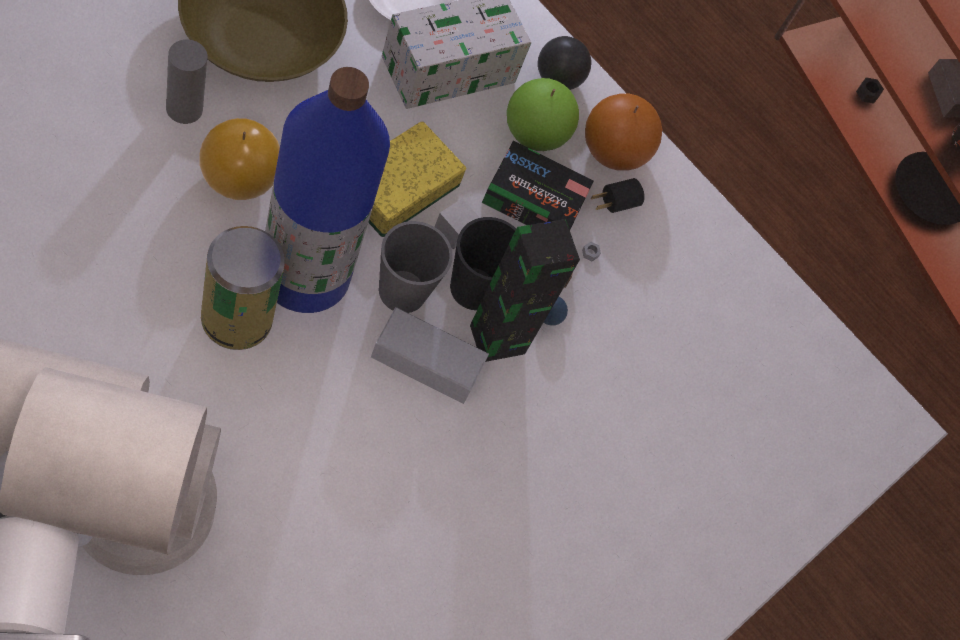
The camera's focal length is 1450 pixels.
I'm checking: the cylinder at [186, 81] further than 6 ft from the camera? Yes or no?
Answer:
no
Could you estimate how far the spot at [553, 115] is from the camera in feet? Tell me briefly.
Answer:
About 4.7 ft from the camera.
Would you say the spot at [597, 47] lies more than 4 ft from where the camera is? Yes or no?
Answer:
yes
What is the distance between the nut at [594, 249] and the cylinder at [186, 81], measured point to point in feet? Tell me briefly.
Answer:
Roughly 1.4 ft in a straight line.
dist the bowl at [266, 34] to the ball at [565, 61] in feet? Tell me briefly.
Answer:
The distance is about 1.0 ft.
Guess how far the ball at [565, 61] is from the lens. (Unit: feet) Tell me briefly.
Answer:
Close to 4.9 ft.
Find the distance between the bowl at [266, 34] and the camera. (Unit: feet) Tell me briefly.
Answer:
4.9 ft, roughly.
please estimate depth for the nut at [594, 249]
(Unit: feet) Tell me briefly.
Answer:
It's roughly 4.8 ft from the lens.
